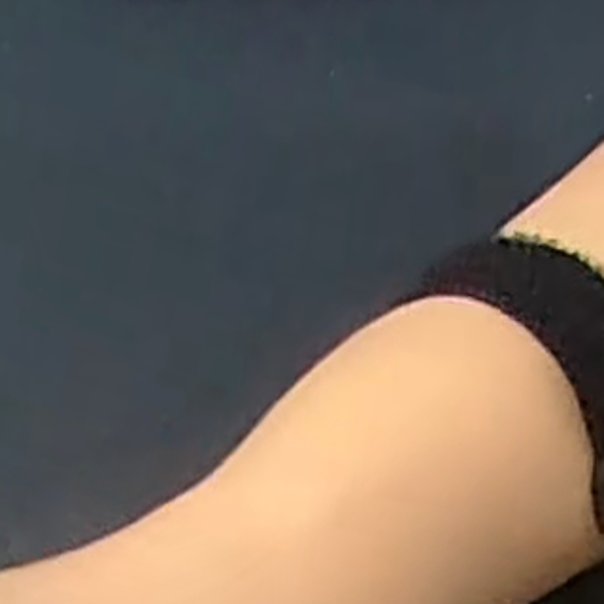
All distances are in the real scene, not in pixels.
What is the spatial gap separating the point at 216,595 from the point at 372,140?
0.272 meters

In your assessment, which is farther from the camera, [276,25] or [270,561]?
[276,25]

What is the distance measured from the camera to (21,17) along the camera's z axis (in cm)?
41.0

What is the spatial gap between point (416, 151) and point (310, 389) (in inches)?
8.54

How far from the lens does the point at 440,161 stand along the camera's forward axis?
1.428 ft

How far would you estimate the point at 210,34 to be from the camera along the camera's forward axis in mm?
415

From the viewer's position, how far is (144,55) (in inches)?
16.32

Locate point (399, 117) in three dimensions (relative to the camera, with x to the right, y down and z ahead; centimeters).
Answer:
(3.0, -5.8, 42.3)

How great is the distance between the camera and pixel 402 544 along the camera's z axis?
19.7 centimetres

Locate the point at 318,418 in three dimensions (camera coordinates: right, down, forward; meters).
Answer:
(0.002, 0.019, 0.219)

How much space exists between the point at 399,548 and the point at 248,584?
27mm

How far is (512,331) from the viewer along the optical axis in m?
0.226

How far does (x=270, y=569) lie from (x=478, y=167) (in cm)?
26.7

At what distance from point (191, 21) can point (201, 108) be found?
0.031m

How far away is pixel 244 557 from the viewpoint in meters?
0.182

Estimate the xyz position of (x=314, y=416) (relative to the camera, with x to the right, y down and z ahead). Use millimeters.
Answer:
(2, 19, 220)

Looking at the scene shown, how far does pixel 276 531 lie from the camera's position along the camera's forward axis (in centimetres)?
18.6

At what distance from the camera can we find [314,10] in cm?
41.1
